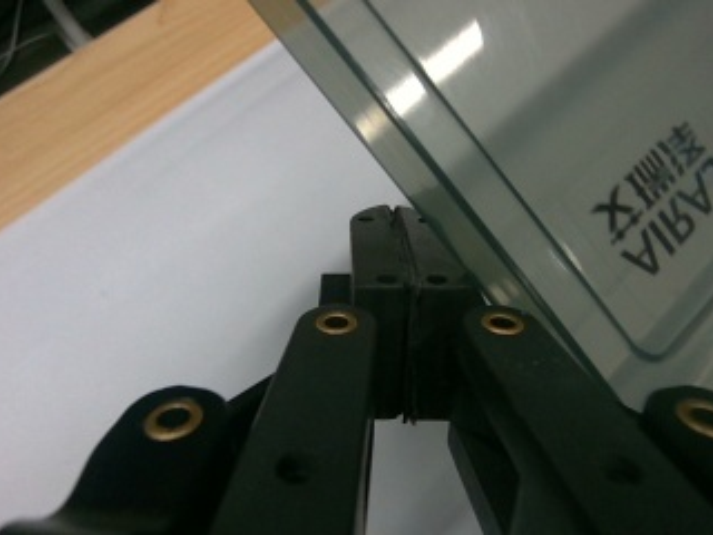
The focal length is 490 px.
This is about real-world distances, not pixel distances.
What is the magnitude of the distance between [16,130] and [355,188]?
16.1 centimetres

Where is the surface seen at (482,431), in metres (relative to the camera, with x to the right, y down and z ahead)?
(0.020, 0.025, 0.075)

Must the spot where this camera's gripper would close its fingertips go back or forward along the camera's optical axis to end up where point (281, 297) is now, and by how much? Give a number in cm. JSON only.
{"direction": "forward", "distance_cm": 2.0}

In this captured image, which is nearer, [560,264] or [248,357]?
[560,264]

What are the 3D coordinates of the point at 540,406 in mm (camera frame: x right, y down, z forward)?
(23, 17, 59)

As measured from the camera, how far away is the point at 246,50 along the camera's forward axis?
0.692ft

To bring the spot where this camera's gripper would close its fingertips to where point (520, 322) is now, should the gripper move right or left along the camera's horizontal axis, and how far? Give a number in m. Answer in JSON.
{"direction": "right", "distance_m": 0.021}

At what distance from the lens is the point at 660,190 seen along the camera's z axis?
4.34 inches

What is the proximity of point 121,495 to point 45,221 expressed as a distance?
0.132m

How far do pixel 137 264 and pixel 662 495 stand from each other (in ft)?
0.438

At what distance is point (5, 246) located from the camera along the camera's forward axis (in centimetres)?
14.9

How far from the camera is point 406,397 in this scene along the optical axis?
0.289ft

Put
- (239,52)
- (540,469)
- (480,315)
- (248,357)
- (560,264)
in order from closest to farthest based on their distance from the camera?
(540,469) → (480,315) → (560,264) → (248,357) → (239,52)

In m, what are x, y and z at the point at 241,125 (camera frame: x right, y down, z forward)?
(-0.038, -0.047, 0.161)

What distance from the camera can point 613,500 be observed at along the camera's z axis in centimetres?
4.6

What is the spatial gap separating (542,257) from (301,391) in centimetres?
6.1

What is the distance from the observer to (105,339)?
129 mm

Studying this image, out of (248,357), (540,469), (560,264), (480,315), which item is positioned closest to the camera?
(540,469)

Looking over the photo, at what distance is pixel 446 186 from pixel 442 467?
0.057 meters

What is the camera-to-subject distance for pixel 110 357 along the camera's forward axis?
0.413 ft

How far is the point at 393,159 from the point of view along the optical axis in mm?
95

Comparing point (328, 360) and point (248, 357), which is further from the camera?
point (248, 357)

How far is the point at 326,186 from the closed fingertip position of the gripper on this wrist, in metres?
0.044

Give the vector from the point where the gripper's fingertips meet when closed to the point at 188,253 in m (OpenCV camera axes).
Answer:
(-0.053, 0.000, 0.031)

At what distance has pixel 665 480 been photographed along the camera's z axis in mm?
48

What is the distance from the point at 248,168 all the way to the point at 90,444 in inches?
3.43

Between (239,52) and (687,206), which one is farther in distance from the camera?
(239,52)
